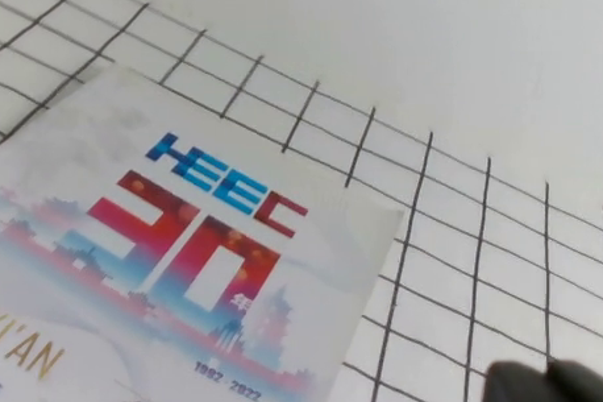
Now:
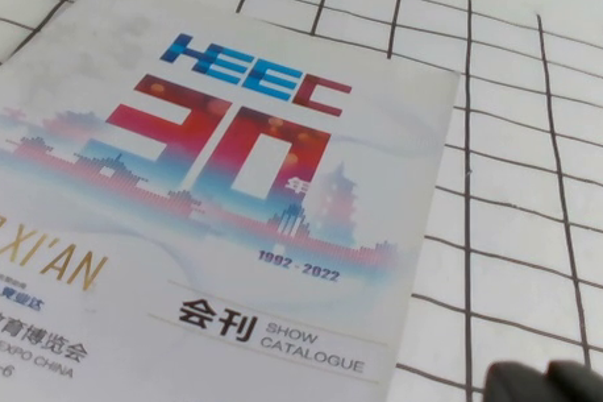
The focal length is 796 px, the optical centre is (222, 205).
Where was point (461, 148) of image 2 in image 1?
[392, 280]
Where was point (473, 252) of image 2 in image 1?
[381, 384]
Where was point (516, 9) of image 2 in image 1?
[471, 150]
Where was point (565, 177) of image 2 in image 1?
[476, 323]
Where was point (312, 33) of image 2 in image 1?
[286, 145]
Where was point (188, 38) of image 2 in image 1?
[174, 138]
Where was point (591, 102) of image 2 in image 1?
[517, 253]
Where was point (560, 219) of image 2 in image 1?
[463, 364]
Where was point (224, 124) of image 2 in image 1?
[189, 231]
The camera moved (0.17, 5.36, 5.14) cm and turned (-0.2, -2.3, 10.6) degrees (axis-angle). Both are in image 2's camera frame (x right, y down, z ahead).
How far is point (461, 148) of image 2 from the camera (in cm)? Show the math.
Same point in image 1: (392, 280)
Lens distortion: small
Without the rotation = (392, 280) rotated by (0.2, 2.3, -10.6) degrees = (436, 242)
Disparity in y = 242 - 148 = 94 px
Pixels from centre = 242 - 205 = 37 px
Depth = (focal length × move down - pixels from centre × move ahead) / disparity = (796 × 5.36 - 37 × 5.14) / 94 = (4266.56 - 190.18) / 94 = 4076.38 / 94 = 43.4 cm
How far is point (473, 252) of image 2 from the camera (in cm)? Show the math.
Same point in image 1: (381, 384)
Lens distortion: small
Without the rotation = (381, 384) rotated by (0.2, 2.3, -10.6) degrees = (445, 347)
Disparity in y = 347 - 252 = 95 px
Pixels from centre = 347 - 205 = 142 px
Depth = (focal length × move down - pixels from centre × move ahead) / disparity = (796 × 5.36 - 142 × 5.14) / 95 = (4266.56 - 729.88) / 95 = 3536.68 / 95 = 37.2 cm
